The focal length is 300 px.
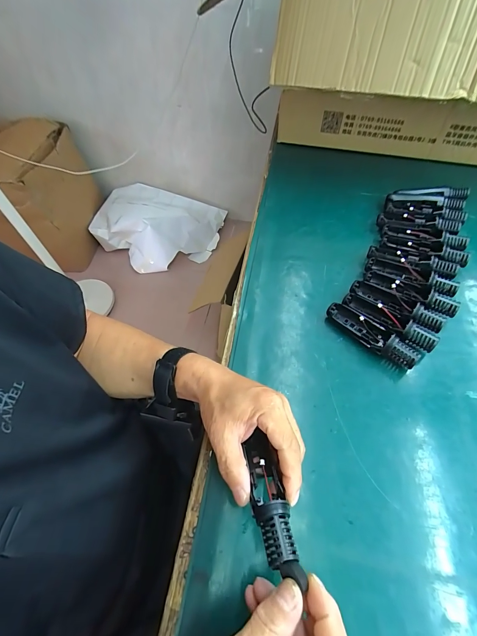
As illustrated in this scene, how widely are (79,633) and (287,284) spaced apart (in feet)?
1.486

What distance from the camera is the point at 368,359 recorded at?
0.382 m

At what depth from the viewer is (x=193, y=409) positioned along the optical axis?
0.355 metres

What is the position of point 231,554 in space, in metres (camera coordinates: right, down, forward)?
(-0.006, 0.218, 0.269)

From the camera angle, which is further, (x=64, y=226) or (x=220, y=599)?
(x=64, y=226)

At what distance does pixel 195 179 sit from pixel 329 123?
1115 millimetres

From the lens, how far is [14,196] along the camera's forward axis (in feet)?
3.936

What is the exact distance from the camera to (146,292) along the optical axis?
1.549 m

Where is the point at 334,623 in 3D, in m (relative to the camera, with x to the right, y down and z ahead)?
(0.061, 0.194, 0.184)

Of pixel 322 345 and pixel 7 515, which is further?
pixel 322 345

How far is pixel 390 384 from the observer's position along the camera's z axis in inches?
14.24

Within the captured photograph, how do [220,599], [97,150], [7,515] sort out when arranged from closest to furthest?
[7,515] < [220,599] < [97,150]

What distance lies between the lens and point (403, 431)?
32.7cm

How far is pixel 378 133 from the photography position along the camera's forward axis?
24.26 inches

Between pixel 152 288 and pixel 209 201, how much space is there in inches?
23.51

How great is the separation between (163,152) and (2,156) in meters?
0.695

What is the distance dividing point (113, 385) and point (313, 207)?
0.480 meters

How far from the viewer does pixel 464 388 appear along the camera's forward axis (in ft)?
1.156

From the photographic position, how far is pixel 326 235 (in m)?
0.531

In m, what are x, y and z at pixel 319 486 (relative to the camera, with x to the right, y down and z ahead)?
(0.083, 0.173, 0.301)

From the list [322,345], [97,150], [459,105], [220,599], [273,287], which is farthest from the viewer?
[97,150]

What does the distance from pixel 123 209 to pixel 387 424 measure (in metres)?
1.627

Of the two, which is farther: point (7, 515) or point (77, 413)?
point (77, 413)
